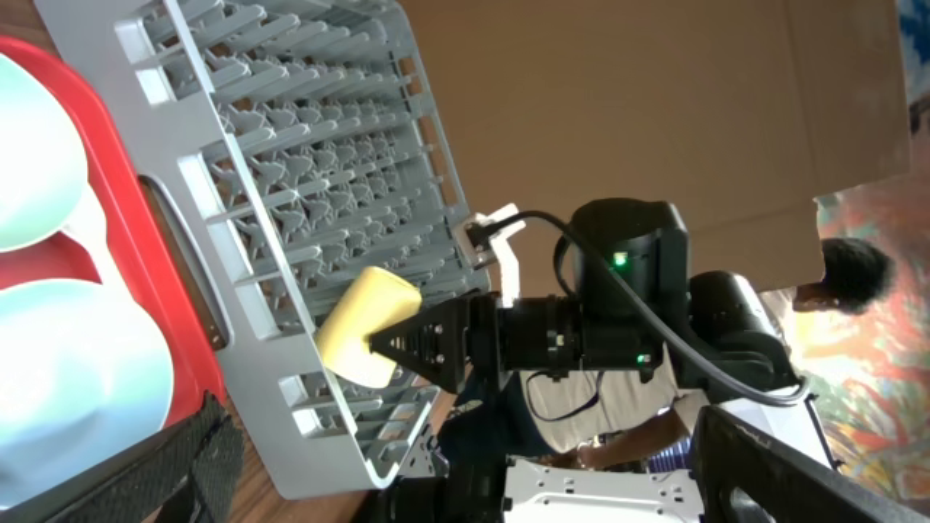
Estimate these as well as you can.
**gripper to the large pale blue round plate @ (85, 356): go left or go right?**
left

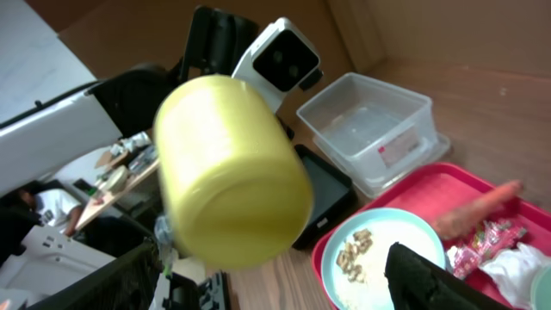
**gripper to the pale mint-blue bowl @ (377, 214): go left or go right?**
right

